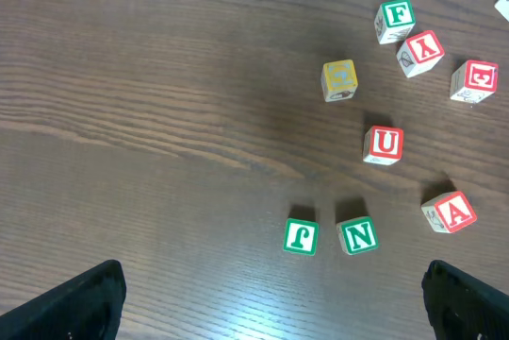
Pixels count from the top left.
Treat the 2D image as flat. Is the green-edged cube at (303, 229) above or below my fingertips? Above
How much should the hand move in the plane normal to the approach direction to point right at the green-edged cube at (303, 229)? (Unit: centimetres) Right by 3 centimetres / down by 10 centimetres
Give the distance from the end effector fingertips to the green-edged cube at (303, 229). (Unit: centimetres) 20 centimetres
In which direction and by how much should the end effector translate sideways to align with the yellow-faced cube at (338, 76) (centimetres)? Right by 7 centimetres
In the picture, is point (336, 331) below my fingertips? Yes
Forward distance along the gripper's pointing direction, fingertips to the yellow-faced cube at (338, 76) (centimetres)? 25 centimetres
